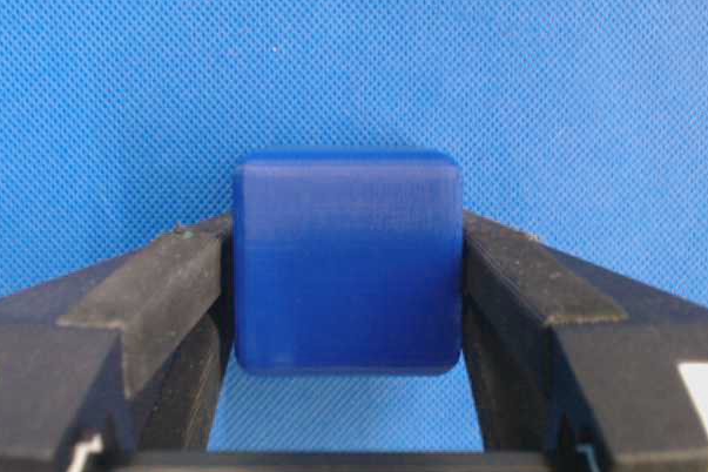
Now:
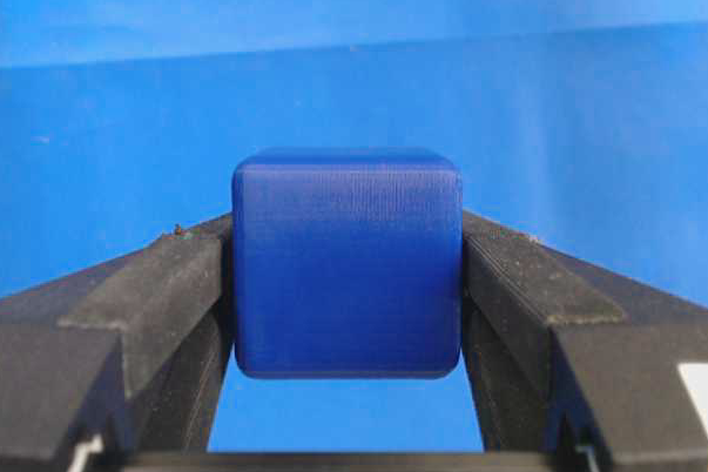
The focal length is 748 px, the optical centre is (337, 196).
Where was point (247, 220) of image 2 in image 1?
moved
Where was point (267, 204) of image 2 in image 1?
moved
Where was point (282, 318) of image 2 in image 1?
moved
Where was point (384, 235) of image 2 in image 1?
moved
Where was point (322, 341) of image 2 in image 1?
moved
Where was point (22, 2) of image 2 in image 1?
out of view
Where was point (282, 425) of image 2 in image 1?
out of view
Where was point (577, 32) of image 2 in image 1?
out of view
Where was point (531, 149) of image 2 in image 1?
out of view
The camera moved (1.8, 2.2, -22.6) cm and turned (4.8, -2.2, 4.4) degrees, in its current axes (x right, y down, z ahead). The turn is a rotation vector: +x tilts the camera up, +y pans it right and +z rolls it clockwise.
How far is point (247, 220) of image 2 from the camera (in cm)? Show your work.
Same point in image 1: it moved, so can't triangulate
Estimated depth ≈ 12.8 cm
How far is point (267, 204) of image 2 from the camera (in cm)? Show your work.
Same point in image 1: it moved, so can't triangulate
Estimated depth ≈ 12.8 cm
